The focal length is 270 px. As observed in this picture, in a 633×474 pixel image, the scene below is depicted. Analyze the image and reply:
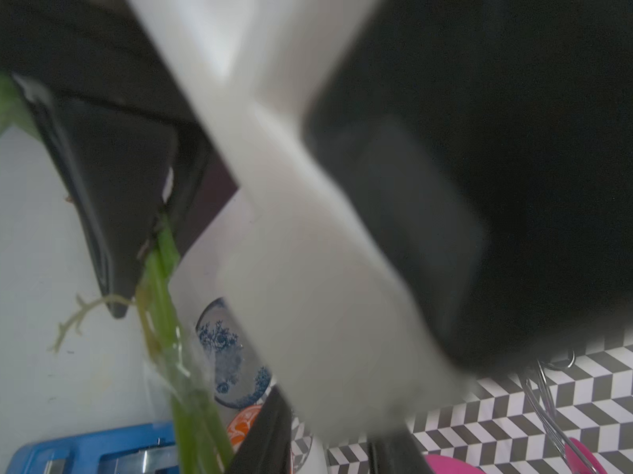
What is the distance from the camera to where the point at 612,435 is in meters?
0.31

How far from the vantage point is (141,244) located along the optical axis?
83 millimetres

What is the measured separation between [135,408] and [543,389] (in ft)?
1.61

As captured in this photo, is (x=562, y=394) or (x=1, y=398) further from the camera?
(x=562, y=394)

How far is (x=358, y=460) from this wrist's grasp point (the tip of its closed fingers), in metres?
0.03

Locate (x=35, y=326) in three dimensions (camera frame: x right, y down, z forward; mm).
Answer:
(-233, 70, 212)

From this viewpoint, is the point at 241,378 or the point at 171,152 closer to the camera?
the point at 171,152

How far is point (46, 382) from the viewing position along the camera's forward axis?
0.20 m

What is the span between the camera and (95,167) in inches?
2.38

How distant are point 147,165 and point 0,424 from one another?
0.25m

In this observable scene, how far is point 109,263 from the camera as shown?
83mm

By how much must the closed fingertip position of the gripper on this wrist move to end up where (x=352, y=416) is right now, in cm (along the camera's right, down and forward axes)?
(0.5, -3.5, -6.3)

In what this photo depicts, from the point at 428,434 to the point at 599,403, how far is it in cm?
21.3

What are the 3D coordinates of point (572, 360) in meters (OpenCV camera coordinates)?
(0.332, 0.150, 0.345)

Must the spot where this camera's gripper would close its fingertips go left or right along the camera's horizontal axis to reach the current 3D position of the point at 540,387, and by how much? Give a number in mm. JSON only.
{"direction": "right", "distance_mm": 302}

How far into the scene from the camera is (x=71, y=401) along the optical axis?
212 mm

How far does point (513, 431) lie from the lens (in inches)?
14.00

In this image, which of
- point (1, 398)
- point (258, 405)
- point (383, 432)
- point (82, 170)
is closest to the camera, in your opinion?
point (383, 432)

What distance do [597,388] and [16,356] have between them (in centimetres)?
60.1

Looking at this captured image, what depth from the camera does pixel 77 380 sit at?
22.1 centimetres

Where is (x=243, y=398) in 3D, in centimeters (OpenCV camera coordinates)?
(-9.0, 18.7, 31.9)

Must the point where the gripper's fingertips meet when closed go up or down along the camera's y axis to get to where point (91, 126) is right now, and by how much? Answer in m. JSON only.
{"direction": "up", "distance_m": 0.075}

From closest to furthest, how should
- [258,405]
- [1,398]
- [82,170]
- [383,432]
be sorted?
1. [383,432]
2. [82,170]
3. [1,398]
4. [258,405]

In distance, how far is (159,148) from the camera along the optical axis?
0.07 m

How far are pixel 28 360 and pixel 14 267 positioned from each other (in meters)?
0.07

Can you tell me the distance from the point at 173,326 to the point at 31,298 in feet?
0.80

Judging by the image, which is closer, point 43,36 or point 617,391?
point 43,36
